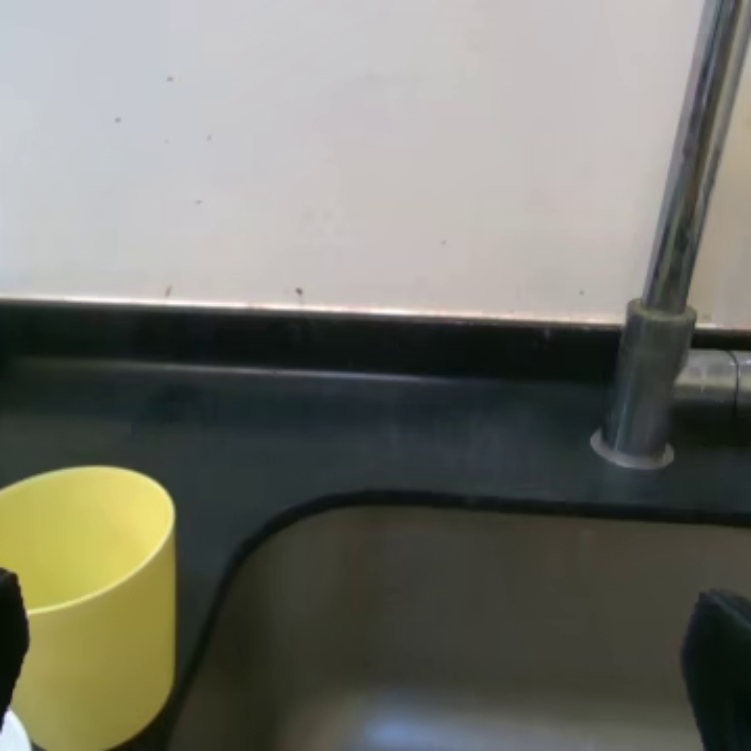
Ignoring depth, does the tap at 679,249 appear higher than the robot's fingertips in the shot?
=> Yes.
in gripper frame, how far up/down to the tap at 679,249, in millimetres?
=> You'd move 37 millimetres down.
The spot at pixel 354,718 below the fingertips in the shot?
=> Yes.
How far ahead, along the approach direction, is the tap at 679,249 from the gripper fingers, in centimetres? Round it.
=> I'd say 28 centimetres.
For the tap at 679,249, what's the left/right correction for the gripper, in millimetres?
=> It comes to 164 millimetres to the right.
